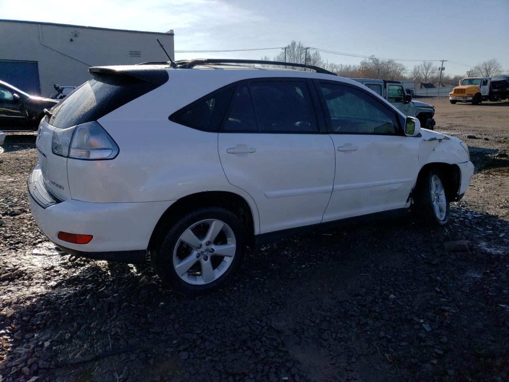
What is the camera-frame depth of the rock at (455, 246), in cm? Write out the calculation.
Opposite edges: (443, 246), (469, 245)
True size across the line of sight ≈ 26.7 cm
Apparent size = √((469 - 443)² + (246 - 245)²) = 26 px
Focal length ≈ 410 px
Distance from the camera = focal length × true size / apparent size = 410 × 26.7 / 26 = 421.0 cm
